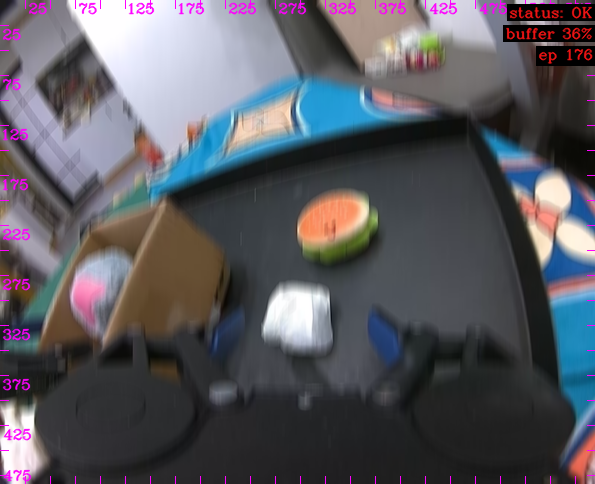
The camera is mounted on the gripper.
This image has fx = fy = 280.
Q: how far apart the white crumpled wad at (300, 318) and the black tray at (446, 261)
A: 0.11 metres
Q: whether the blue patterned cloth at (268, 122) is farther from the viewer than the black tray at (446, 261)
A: yes
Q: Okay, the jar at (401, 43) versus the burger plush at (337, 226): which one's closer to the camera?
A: the burger plush
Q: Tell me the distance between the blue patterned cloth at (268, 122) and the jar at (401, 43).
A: 0.39 metres
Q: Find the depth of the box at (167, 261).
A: 0.17 metres
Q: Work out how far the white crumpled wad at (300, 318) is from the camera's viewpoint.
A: 0.17 metres
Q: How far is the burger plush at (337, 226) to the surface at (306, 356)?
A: 0.09 metres
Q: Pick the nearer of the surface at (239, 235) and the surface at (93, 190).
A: the surface at (239, 235)
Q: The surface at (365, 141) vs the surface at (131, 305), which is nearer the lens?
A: the surface at (131, 305)
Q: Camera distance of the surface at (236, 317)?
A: 0.12 metres
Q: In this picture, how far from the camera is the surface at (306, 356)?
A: 0.18 metres
